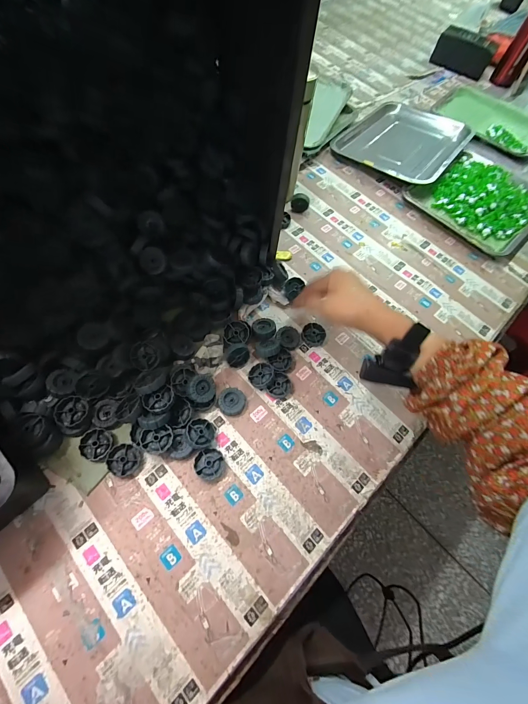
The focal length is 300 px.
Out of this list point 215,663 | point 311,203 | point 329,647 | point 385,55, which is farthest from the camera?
point 385,55

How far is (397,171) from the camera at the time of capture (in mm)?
693

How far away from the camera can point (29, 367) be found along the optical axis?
388mm

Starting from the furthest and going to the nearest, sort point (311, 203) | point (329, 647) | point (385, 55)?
point (385, 55) → point (311, 203) → point (329, 647)

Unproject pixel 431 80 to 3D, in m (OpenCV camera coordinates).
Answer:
(0.524, -0.851, 0.932)

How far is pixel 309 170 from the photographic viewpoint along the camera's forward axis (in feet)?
2.244

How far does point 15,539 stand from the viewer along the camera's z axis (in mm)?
339

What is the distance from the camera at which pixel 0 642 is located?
30.2 cm

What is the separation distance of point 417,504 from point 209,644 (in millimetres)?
959

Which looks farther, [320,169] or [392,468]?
[320,169]

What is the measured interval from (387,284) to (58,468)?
23.21 inches

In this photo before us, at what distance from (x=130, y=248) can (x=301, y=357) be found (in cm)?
29.4

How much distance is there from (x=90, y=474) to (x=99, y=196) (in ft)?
1.129

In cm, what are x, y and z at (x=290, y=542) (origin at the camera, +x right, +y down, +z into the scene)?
(3.3, 23.4, 36.5)

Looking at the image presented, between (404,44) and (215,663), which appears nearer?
(215,663)

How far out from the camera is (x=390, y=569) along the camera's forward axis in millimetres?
959

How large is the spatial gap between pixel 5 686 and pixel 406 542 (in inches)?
41.48

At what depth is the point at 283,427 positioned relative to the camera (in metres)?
0.425

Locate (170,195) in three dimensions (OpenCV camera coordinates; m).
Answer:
(-0.137, -0.231, 0.440)

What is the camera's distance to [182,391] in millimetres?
409

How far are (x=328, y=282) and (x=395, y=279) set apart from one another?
0.241 meters

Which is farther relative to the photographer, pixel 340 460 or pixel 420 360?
pixel 340 460

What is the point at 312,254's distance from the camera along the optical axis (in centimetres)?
57.9
